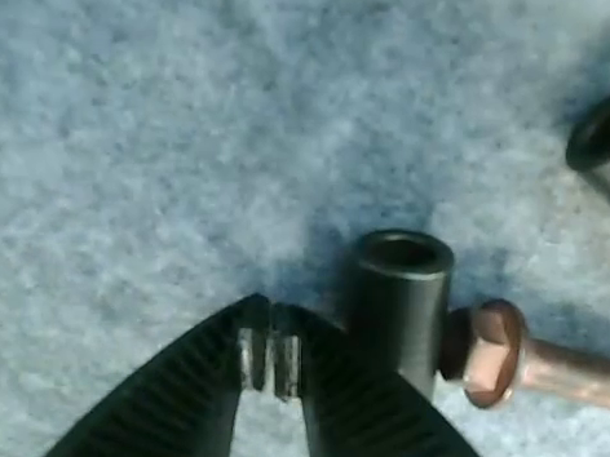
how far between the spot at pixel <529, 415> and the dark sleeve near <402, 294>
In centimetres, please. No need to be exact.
5 cm.
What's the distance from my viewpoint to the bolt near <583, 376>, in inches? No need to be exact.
4 in.
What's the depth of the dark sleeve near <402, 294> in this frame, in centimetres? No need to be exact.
10 cm.
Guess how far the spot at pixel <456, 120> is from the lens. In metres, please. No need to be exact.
0.10 m.
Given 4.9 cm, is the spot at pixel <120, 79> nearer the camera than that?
No.
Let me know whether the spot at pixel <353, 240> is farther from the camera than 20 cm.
No.
